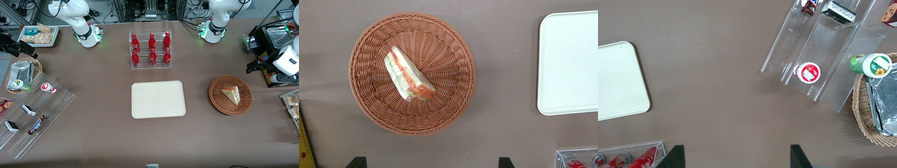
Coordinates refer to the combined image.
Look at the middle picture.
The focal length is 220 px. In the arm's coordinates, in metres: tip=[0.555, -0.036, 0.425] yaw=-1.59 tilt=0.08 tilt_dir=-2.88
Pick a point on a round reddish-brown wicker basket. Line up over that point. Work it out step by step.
Round reddish-brown wicker basket: at (455, 103)
Going straight down, the gripper lands at: (441, 71)
Error right in the image ≈ 0.033 m
Error up in the image ≈ -0.079 m
Image right, in the arm's axes = (cos(yaw), sin(yaw)) = (cos(-1.59), sin(-1.59)) = (-0.019, -1.000)
Image up, in the arm's axes = (-sin(yaw), cos(yaw)) = (1.000, -0.019)
Move = error right × image right + error up × image up = 0.033 × (-0.019, -1.000) + (-0.079) × (1.000, -0.019) = (-0.080, -0.031) m
Goal = tip + move = (0.555, -0.036) + (-0.080, -0.031) = (0.475, -0.067) m
Distance to move = √((-0.080)² + (-0.031)²) = 0.086 m
Lined up to begin with (within 0.02 m)? 0.086 ≥ 0.02, so no
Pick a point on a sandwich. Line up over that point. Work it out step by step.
Sandwich: at (408, 75)
Going straight down, the gripper lands at: (441, 71)
Error right in the image ≈ -0.068 m
Error up in the image ≈ 0.007 m
Image right, in the arm's axes = (cos(yaw), sin(yaw)) = (cos(-1.59), sin(-1.59)) = (-0.019, -1.000)
Image up, in the arm's axes = (-sin(yaw), cos(yaw)) = (1.000, -0.019)
Move = error right × image right + error up × image up = -0.068 × (-0.019, -1.000) + 0.007 × (1.000, -0.019) = (0.008, 0.068) m
Goal = tip + move = (0.555, -0.036) + (0.008, 0.068) = (0.563, 0.032) m
Distance to move = √(0.008² + 0.068²) = 0.068 m
Lined up to begin with (within 0.02 m)? 0.068 ≥ 0.02, so no
